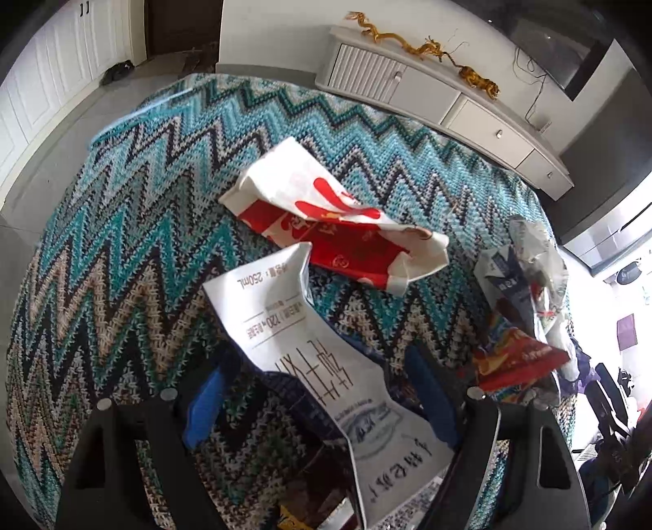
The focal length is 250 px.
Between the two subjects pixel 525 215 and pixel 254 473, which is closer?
pixel 254 473

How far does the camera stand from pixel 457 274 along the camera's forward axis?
17.8 cm

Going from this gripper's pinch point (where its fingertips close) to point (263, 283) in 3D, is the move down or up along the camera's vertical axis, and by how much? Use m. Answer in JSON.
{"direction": "up", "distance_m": 0.031}

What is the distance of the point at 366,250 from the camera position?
149 mm

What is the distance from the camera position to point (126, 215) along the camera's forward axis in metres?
0.131

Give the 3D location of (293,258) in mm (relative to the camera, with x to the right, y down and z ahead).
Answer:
(-14, -8, 116)

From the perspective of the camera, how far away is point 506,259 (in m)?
0.140

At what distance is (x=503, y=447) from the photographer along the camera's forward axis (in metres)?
0.126

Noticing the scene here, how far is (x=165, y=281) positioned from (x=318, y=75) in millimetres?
1208

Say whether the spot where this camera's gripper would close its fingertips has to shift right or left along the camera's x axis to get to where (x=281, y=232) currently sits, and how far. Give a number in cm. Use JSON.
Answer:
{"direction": "left", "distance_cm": 2.4}

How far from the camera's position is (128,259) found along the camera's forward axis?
0.122m

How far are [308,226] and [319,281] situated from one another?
0.036 m

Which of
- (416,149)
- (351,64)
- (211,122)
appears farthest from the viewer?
(351,64)

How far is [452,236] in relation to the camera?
0.192 metres

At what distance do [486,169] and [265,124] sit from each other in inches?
10.93

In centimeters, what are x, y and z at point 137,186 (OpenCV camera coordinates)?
(-13.7, -6.5, 14.1)

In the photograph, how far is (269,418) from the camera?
0.363 ft

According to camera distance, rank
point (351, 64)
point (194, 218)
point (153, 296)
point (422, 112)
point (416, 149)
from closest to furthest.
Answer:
point (153, 296) < point (194, 218) < point (416, 149) < point (351, 64) < point (422, 112)

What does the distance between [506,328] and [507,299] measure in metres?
0.027

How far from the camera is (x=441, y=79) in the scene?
760 millimetres

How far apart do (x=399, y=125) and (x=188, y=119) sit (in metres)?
0.224

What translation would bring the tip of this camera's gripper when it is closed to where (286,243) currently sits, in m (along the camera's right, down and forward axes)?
(-0.021, -0.054, 0.016)

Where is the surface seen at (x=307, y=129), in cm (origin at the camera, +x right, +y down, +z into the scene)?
(-1.4, -13.4, 20.3)

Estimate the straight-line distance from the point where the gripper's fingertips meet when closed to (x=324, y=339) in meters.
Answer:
0.025

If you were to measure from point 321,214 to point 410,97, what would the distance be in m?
1.151

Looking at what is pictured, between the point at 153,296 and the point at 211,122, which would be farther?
the point at 211,122

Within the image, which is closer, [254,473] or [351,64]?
[254,473]
